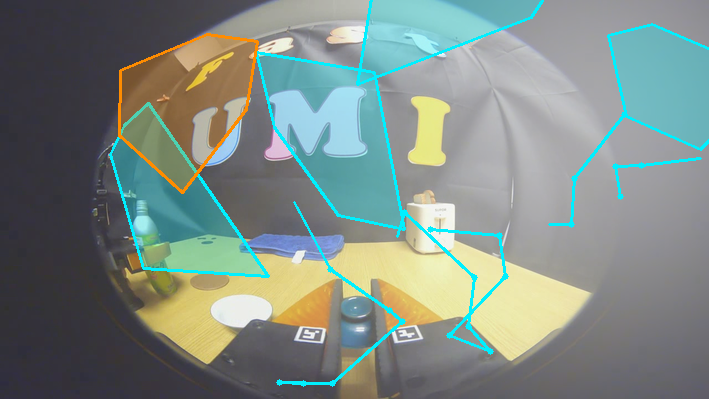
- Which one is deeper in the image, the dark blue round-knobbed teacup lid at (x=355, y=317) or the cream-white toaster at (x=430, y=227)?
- The cream-white toaster
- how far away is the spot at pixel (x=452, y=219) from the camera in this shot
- 47.4 centimetres
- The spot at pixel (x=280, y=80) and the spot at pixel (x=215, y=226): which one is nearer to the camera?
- The spot at pixel (x=280, y=80)
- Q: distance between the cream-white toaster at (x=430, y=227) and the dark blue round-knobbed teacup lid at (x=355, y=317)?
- 45.1 centimetres
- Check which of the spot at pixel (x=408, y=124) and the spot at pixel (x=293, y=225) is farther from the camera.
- The spot at pixel (x=293, y=225)
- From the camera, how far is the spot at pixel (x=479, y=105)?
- 49.6 centimetres
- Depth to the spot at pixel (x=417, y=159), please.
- 61.5 centimetres
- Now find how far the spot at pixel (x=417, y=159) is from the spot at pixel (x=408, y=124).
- 15.3 centimetres
